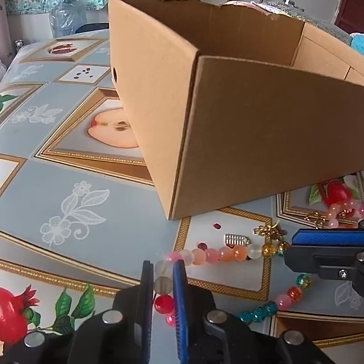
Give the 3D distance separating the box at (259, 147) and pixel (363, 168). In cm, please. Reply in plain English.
Roughly 20 centimetres in a straight line.
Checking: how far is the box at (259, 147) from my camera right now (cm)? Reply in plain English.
14 centimetres, roughly.
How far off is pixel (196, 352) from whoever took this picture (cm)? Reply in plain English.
Approximately 6 centimetres.
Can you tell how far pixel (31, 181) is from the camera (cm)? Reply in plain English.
Around 17 centimetres.
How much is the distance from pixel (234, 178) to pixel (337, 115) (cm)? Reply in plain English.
approx 9 centimetres
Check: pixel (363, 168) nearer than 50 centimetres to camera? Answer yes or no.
Yes.
